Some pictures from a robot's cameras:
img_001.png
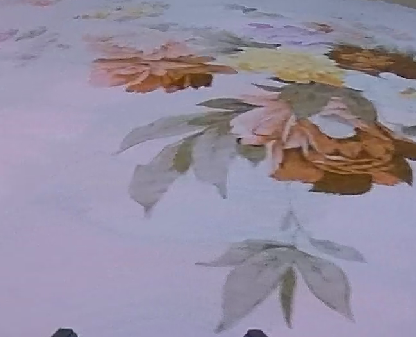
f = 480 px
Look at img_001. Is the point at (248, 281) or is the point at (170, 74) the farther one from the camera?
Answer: the point at (170, 74)
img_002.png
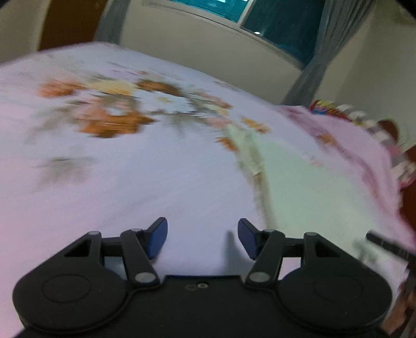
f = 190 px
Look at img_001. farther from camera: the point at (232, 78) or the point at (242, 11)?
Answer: the point at (242, 11)
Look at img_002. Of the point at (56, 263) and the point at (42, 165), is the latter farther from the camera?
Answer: yes
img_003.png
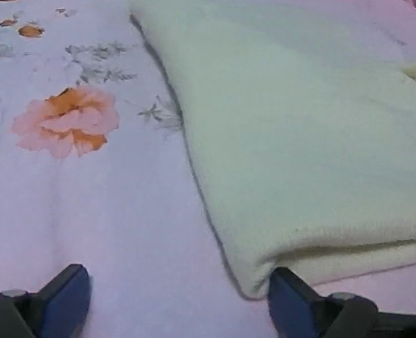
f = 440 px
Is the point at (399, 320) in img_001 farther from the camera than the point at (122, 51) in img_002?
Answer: no
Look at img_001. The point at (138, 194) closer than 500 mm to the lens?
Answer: yes
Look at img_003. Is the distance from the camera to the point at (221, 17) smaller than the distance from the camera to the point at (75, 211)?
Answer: no
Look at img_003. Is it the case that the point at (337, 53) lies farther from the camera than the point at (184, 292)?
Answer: yes
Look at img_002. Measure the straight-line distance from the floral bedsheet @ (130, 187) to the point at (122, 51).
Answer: ~867 mm
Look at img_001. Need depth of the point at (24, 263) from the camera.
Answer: ~172 mm
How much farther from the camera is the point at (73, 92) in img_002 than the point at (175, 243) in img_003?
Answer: 106 mm
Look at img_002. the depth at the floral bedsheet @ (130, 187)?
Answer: ~173 mm
